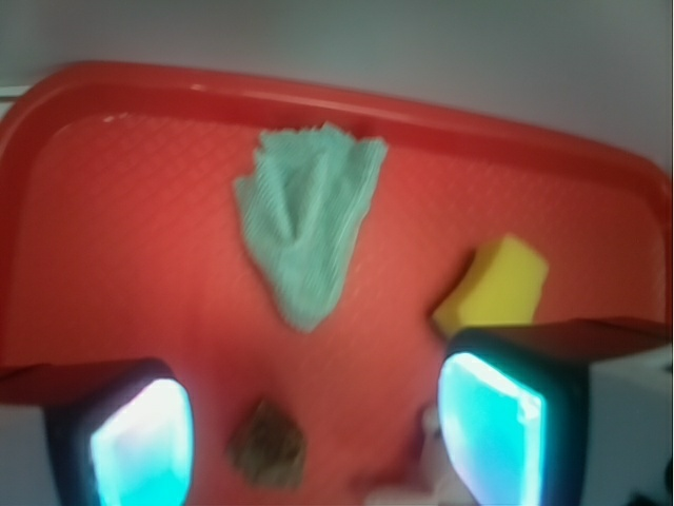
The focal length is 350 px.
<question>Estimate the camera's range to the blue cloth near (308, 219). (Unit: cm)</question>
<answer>13.4cm</answer>
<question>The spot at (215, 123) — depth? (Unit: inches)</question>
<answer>6.6in</answer>
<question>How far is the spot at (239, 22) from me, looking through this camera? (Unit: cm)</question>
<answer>13.2cm</answer>
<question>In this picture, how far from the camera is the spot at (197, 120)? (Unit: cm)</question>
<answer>16.5cm</answer>
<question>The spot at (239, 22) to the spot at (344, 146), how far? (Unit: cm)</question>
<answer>6.8cm</answer>
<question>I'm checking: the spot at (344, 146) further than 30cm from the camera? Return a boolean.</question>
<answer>false</answer>
